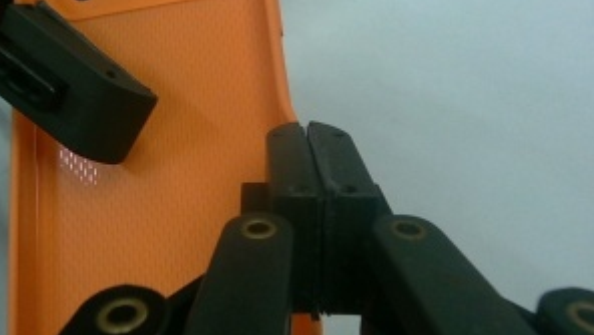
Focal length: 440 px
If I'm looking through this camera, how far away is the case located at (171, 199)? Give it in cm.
10.4 cm

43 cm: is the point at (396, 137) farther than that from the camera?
nope

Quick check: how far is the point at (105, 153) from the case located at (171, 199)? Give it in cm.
2.0 cm

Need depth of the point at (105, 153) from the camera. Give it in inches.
4.0 in

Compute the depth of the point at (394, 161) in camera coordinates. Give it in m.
0.261 m

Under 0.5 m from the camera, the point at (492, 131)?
yep

